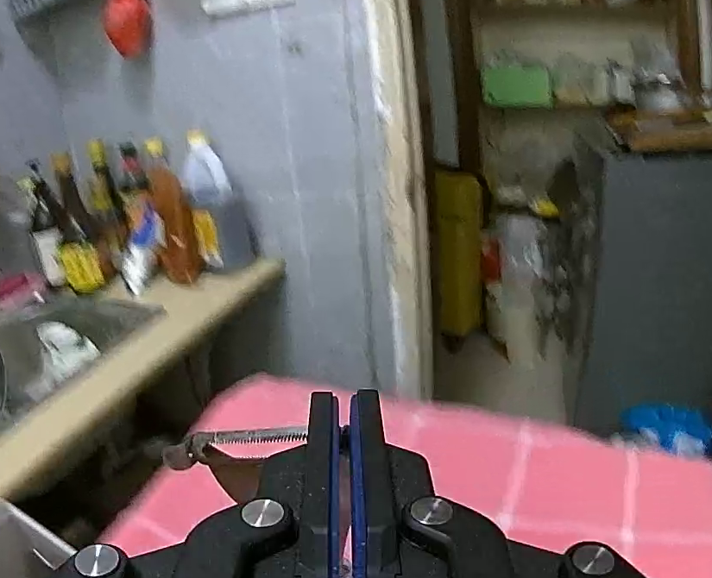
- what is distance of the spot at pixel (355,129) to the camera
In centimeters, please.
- I'd estimate 83.6 cm.
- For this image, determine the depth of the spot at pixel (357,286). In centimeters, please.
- Around 95.7 cm.
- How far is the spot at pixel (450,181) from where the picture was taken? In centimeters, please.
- About 169.6 cm.
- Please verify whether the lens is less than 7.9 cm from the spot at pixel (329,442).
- no
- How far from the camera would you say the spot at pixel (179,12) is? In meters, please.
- Somewhere near 0.839 m.
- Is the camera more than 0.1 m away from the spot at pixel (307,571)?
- no
